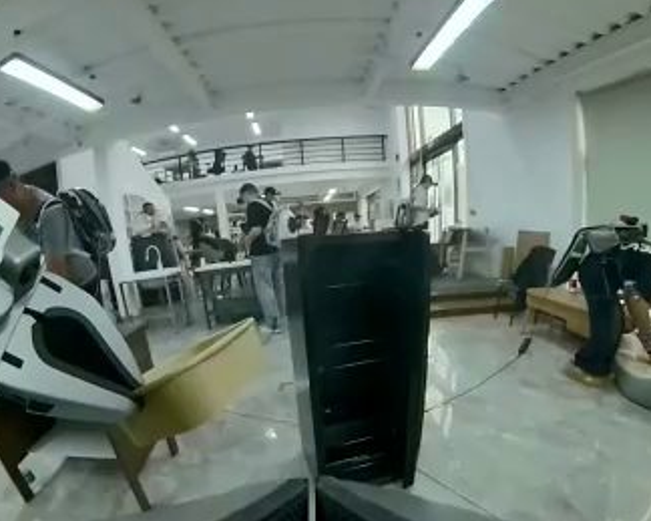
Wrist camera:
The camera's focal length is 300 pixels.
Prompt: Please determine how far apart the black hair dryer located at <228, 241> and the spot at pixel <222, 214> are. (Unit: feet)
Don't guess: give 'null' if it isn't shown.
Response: null

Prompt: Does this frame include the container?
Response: Yes.

